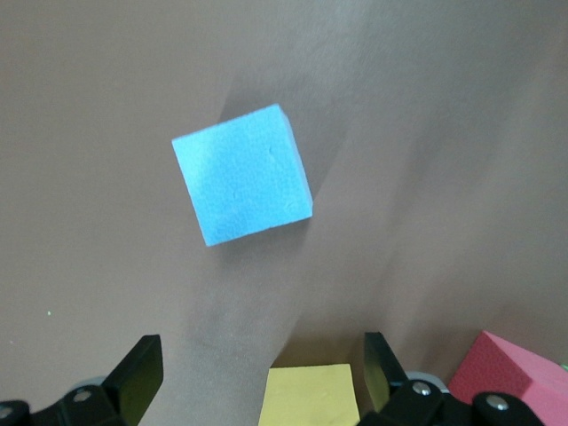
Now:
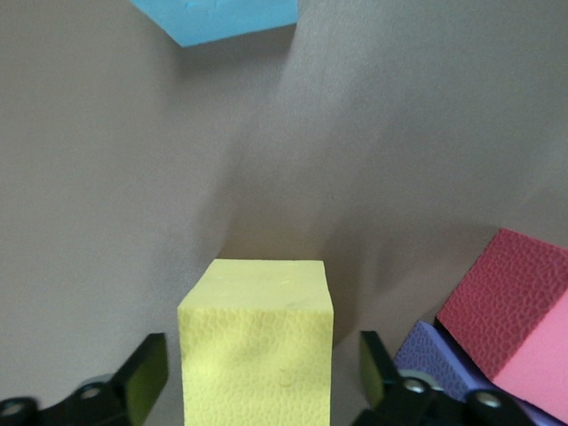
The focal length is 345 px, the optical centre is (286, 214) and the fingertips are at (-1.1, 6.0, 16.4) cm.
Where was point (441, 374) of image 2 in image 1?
out of view
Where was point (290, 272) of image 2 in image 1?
[327, 380]
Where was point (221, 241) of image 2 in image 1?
[275, 356]
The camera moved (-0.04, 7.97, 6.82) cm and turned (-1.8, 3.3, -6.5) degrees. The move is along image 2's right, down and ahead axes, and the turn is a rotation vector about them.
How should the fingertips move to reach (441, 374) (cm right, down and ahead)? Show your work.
Match in image 1: out of view, so can't triangulate
Depth: about 15.1 cm
Right of the camera: about 6.9 cm
Down from the camera: about 7.1 cm
From the fingertips = (right, down, depth) - fingertips = (6.9, 7.1, 15.1) - (-1.1, 6.0, 16.4) = (8.0, 1.1, -1.3) cm
Between the fingers? no
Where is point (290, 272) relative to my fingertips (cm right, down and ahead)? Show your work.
Match in image 1: (327, 380)
Lens distortion: small
Corrected for the turn = (327, 380) rotated by (1.8, -3.3, 6.5) degrees = (288, 369)
Shift in y = 369 - 272 = 97 px
Pixels from centre = 369 - 214 = 155 px
Depth = (focal length * move down - pixels from centre * move ahead) / shift = (345 * 7.97 - 155 * 6.82) / 97 = (2749.65 - 1057.1) / 97 = 1692.55 / 97 = 17.4 cm
Right of the camera = (x - centre x) * depth / focal length = (290 - 286) * 17.4 / 345 = 0.2 cm
Down from the camera = (y - centre y) * depth / focal length = (272 - 214) * 17.4 / 345 = 2.9 cm
From the fingertips = (right, down, depth) - fingertips = (0.2, 2.9, 17.4) - (-1.1, 6.0, 16.4) = (1.3, -3.1, 1.0) cm
Between the fingers? no
